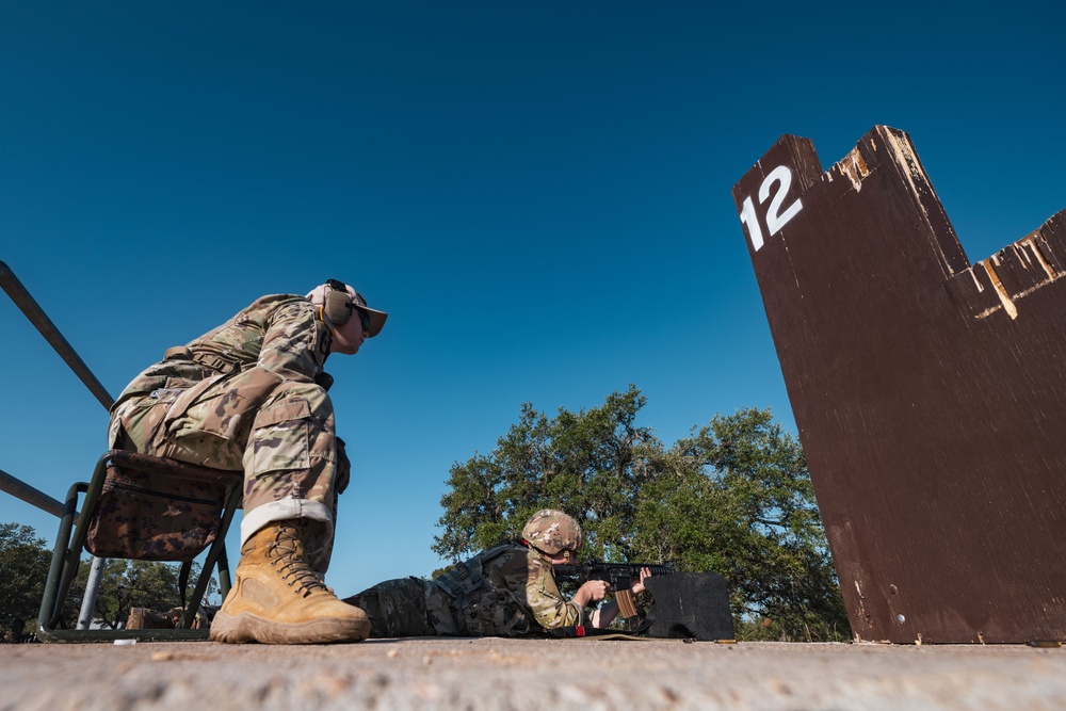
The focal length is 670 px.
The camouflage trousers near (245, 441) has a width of 0.41 meters.
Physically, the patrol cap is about 0.26 meters in length.
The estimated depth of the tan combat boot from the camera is 1.26 meters.
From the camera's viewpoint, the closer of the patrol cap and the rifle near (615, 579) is the patrol cap.
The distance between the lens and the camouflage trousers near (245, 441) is 1.74 meters.
